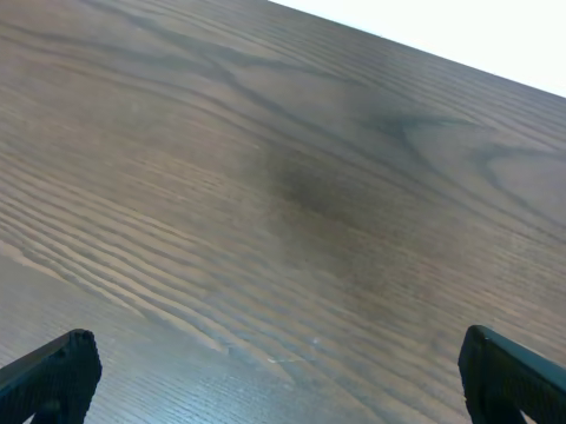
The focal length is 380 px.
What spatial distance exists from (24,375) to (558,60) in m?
0.470

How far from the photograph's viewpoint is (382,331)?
0.322 meters

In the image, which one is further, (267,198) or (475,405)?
(267,198)

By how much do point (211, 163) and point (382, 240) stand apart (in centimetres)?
17.3

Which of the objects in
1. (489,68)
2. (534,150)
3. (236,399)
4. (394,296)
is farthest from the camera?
(489,68)

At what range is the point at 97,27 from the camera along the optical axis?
0.406m

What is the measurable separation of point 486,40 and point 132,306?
0.415 metres

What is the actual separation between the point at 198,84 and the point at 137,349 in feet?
0.848

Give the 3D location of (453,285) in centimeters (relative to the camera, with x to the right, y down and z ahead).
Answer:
(14.7, 6.4, 33.5)

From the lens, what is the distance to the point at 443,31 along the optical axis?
385 mm

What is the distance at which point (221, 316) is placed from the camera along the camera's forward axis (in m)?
0.321

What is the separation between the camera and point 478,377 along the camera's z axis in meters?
0.087

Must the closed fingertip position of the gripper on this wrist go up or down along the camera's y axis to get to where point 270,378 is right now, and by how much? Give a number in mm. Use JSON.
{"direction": "down", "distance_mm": 101}

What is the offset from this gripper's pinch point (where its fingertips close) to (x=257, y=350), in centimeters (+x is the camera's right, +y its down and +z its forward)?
(-1.7, 8.0, 21.9)

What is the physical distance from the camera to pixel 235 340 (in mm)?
316

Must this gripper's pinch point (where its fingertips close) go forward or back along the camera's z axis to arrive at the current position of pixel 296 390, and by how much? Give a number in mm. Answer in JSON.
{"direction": "forward", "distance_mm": 211}

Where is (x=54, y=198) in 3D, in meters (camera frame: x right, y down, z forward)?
(-0.212, -0.013, 0.347)

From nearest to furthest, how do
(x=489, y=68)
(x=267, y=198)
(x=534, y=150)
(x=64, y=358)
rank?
(x=64, y=358) < (x=267, y=198) < (x=534, y=150) < (x=489, y=68)

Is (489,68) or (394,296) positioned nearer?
(394,296)

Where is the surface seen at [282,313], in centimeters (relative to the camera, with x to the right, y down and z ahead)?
(-0.1, 8.6, 32.4)

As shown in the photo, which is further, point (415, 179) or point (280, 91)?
point (280, 91)

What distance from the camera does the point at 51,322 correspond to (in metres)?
0.315

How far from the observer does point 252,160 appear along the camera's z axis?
365 millimetres

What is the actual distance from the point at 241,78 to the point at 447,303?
0.290 m

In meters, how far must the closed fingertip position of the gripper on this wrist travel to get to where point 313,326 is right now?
0.236

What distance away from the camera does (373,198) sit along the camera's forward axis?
35.7 cm

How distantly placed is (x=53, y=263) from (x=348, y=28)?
37.5 cm
